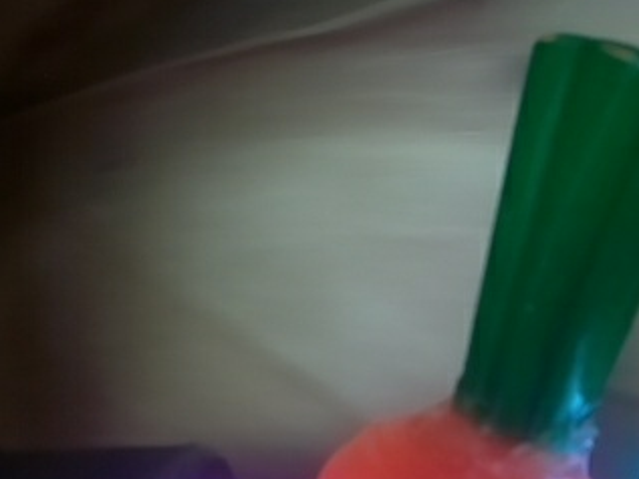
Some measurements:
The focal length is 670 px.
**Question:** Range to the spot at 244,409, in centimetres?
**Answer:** 10.6 cm

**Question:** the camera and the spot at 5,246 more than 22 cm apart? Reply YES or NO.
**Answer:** NO

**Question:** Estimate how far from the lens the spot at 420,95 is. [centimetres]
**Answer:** 10.0 cm

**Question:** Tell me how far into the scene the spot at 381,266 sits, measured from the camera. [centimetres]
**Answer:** 10.0 cm

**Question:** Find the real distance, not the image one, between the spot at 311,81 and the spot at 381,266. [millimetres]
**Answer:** 31 mm

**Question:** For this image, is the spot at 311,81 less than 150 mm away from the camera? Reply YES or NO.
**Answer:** YES

